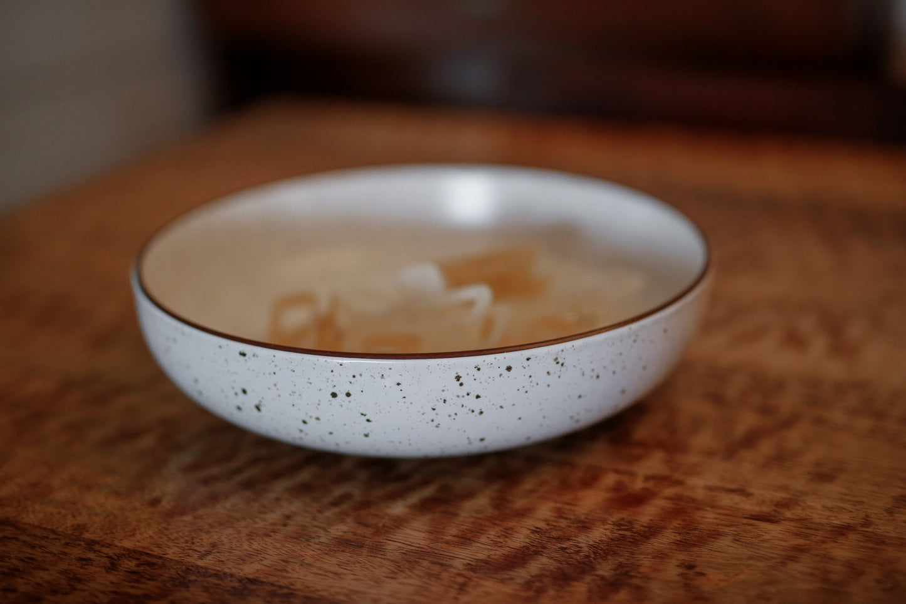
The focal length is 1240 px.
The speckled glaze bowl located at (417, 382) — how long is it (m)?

0.180 metres.

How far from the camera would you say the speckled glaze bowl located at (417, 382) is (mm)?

That's 374 millimetres.

